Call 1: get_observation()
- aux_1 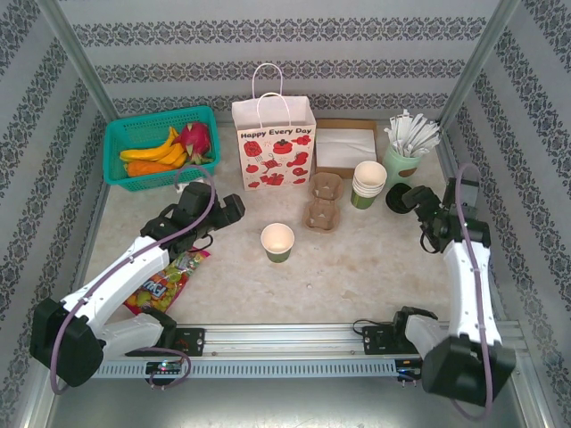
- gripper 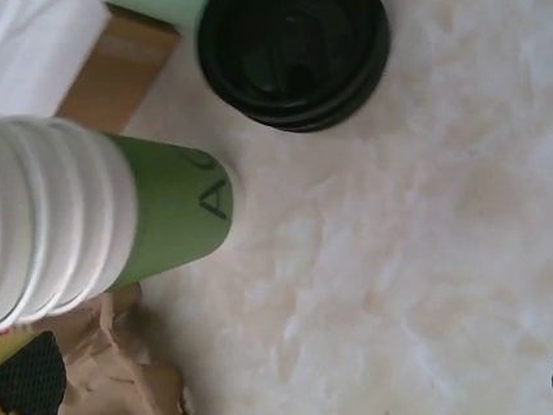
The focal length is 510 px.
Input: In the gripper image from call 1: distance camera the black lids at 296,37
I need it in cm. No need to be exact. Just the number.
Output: 26
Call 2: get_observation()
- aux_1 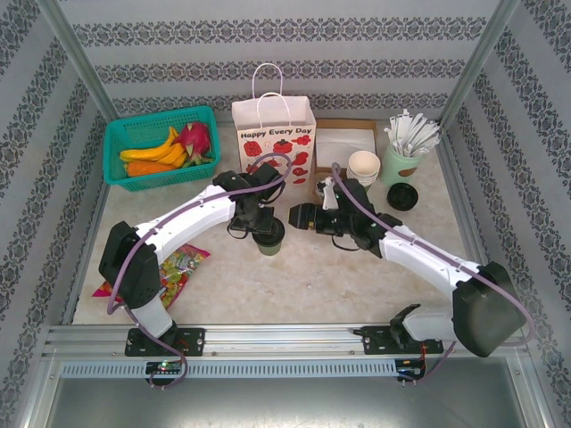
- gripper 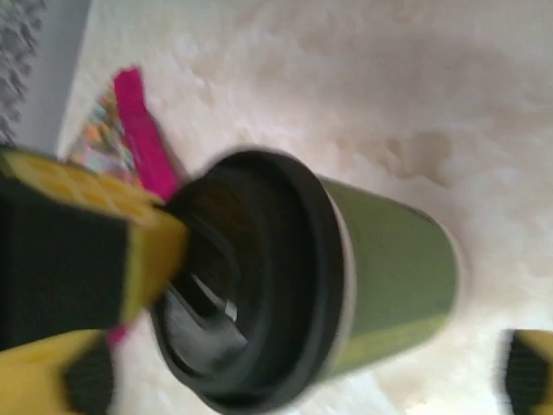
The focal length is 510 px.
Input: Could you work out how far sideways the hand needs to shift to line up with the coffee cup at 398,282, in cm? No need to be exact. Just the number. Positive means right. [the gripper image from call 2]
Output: 3
